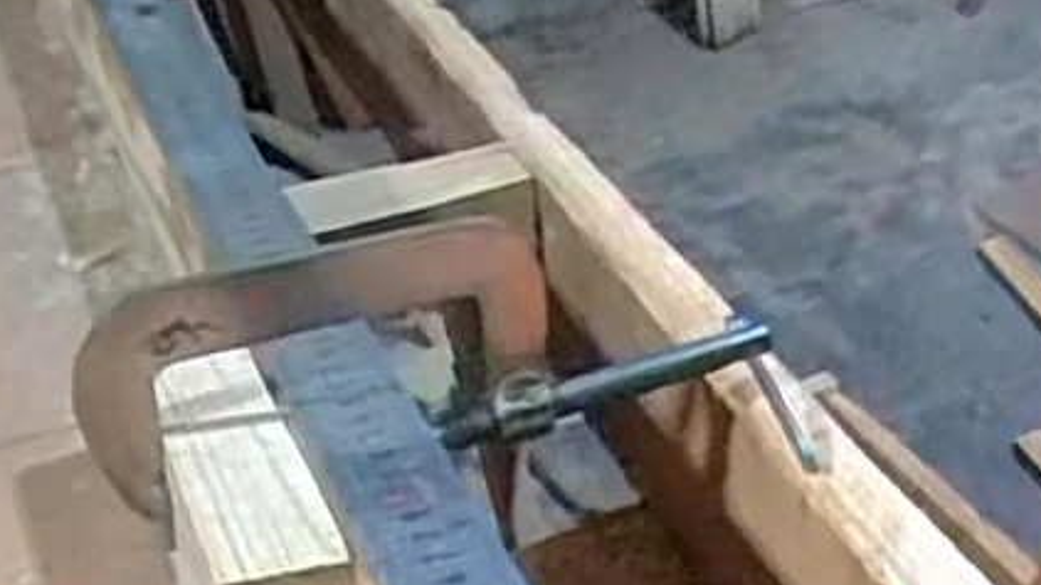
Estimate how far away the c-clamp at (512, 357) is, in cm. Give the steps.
Opposite edges: (73, 404), (768, 328)
True size ≈ 22.3 cm
Size in the image = √((768 - 73)² + (404 - 328)²) = 699 px
Focal length ≈ 1610 px
Distance = focal length × true size / size in the image = 1610 × 22.3 / 699 = 51.4 cm
